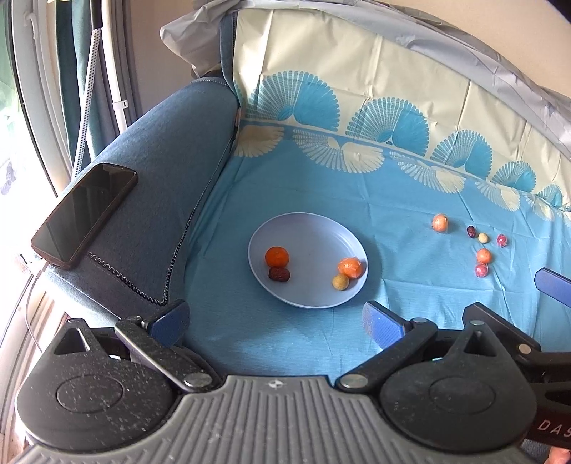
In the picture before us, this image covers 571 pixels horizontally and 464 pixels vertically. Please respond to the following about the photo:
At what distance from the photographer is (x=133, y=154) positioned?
1.138ft

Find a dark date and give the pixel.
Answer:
(279, 274)

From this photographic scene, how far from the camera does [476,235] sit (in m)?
0.537

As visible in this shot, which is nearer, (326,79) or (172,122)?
(172,122)

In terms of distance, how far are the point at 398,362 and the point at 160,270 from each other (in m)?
0.319

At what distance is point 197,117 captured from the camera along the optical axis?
49.4 cm

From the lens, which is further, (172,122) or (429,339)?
(172,122)

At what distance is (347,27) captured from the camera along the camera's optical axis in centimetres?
52.8

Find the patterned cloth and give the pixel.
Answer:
(357, 178)

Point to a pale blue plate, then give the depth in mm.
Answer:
[314,235], 478 mm

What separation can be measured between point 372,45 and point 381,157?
0.337m

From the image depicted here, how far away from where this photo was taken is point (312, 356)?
1.105 feet

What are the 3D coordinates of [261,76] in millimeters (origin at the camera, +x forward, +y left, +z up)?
(620, 47, 437)

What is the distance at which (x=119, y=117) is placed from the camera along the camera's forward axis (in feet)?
2.208

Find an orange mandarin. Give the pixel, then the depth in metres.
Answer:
(276, 256), 0.414 metres

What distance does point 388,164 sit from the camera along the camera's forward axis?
0.694m

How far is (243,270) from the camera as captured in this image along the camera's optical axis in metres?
0.418

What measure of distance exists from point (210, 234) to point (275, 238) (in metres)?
0.116

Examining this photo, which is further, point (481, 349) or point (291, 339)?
point (291, 339)

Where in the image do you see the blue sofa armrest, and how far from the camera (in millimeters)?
(160, 171), 359 millimeters

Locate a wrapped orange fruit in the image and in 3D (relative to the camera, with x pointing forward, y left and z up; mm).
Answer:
(349, 267), at (410, -113, -47)

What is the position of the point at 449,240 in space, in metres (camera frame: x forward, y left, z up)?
(0.517, -0.390, -0.004)

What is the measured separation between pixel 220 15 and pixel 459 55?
27.50 inches
